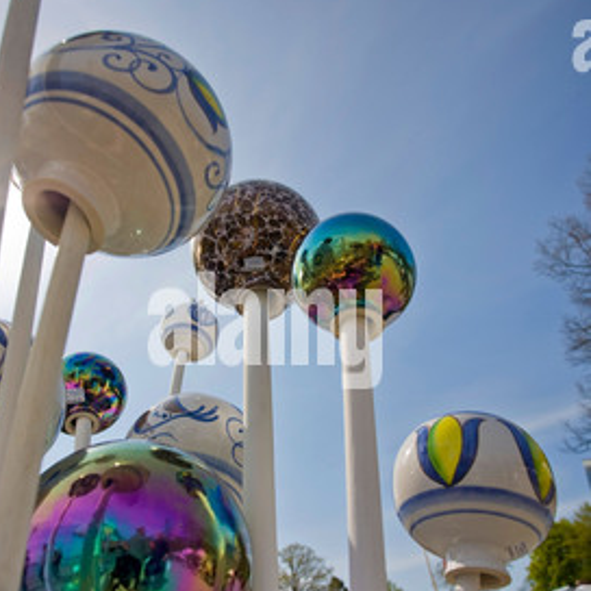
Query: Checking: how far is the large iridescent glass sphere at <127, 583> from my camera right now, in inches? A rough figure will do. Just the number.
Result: 24
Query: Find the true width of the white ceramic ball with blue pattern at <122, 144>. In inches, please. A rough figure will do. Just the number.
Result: 9
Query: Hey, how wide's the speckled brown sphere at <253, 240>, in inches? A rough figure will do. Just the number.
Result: 7
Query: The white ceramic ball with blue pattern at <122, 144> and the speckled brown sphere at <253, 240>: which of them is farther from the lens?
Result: speckled brown sphere
